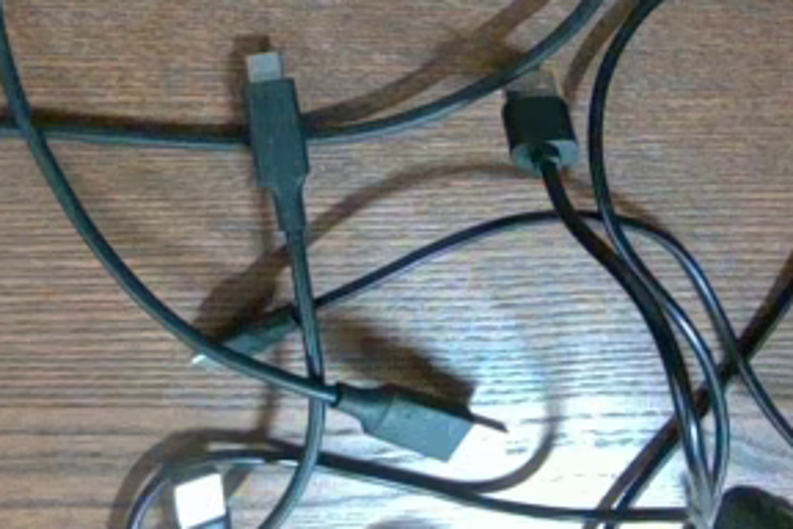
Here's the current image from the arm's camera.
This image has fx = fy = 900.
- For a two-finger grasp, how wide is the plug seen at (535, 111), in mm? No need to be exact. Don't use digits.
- Fifteen millimetres.
